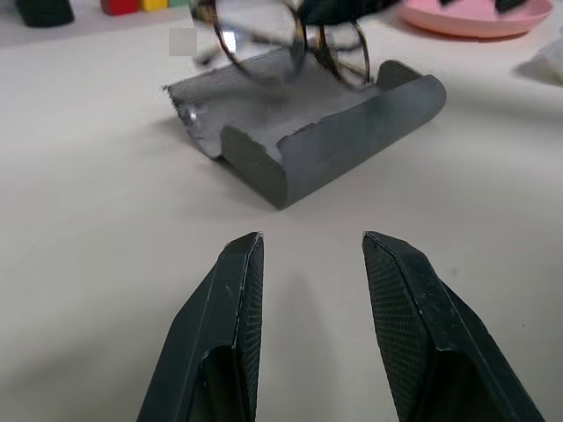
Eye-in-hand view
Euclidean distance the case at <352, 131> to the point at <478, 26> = 29.6 cm
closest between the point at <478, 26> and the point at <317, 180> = the point at <317, 180>
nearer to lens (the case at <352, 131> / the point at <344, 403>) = the point at <344, 403>
